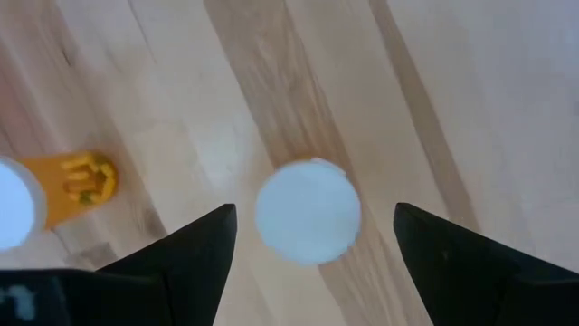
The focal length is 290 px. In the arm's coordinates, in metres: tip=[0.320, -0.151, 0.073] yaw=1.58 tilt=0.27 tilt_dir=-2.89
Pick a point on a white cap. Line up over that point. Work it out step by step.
White cap: at (308, 202)
Where the gripper would land: (318, 208)
Gap right in the image: about -0.003 m
Gap up in the image: about 0.003 m
Image right, in the arm's axes = (cos(yaw), sin(yaw)) = (cos(1.58), sin(1.58)) = (-0.009, 1.000)
Image up, in the arm's axes = (-sin(yaw), cos(yaw)) = (-1.000, -0.009)
Move = gap right * image right + gap up * image up = -0.003 * (-0.009, 1.000) + 0.003 * (-1.000, -0.009) = (-0.003, -0.003) m
Target = tip + move = (0.320, -0.151) + (-0.003, -0.003) = (0.317, -0.154) m
Length of the move = sqrt((-0.003)^2 + (-0.003)^2) = 0.004 m
Lined up already (within 0.02 m)? 0.004 < 0.02, so yes
